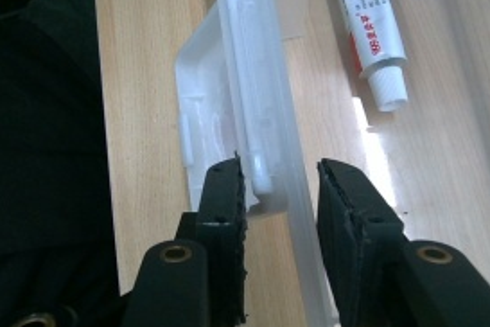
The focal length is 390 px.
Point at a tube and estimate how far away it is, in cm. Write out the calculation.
Location: (370, 45)
Opposite edges: (351, 33), (396, 21)
Size in the image = √((396 − 351)² + (33 − 21)²) = 47 px
Real size ≈ 2.0 cm
Distance from the camera = focal length × real size / size in the image = 390 × 2.0 / 47 = 16.6 cm
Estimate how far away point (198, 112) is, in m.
0.14
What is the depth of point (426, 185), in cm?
18.0
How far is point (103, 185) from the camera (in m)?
0.24
